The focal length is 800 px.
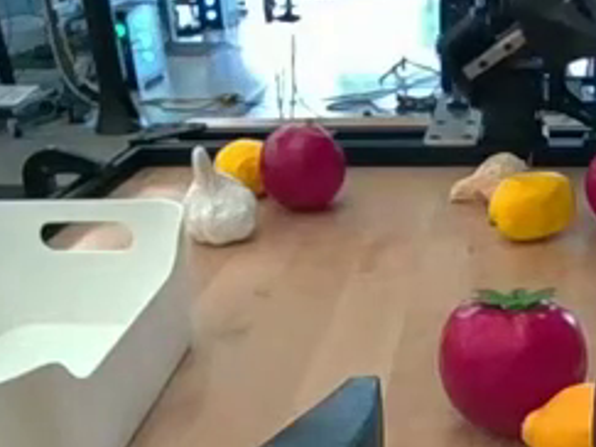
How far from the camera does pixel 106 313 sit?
0.507m

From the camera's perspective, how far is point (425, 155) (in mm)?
753

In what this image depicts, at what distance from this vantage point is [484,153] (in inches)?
29.14

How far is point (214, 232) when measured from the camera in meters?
0.614

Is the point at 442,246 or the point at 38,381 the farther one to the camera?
the point at 442,246

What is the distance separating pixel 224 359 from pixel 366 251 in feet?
0.535

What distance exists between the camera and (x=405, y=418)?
39.1 centimetres

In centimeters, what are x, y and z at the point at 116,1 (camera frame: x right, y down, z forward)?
(-101.3, -126.4, 488.0)

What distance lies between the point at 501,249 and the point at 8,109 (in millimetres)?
4370

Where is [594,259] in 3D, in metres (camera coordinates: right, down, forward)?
(0.207, 0.024, 0.531)

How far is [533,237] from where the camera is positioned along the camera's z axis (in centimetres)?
56.2

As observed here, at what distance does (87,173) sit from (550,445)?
0.556m

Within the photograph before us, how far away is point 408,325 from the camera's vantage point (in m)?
0.476

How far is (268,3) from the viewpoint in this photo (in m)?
1.463

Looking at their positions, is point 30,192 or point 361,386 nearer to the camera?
point 361,386

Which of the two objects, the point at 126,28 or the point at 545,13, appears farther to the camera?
the point at 126,28

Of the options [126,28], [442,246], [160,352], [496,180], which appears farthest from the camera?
[126,28]

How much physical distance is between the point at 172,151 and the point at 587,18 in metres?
0.447

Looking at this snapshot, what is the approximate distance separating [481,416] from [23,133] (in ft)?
14.682

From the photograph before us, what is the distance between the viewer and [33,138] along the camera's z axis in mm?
4399

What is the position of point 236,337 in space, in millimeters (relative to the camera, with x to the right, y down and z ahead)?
(-35, 70, 488)

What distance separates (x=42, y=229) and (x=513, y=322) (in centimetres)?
29.5

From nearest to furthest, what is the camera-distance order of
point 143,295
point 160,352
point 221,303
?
point 160,352, point 143,295, point 221,303
